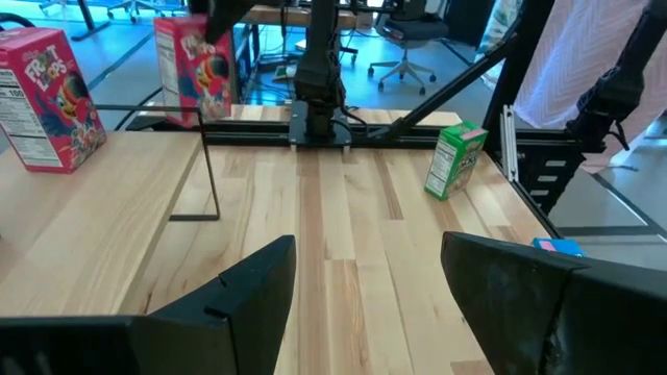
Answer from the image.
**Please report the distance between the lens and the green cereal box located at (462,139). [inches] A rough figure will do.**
approximately 21 in

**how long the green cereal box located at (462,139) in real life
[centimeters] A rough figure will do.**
approximately 14 cm

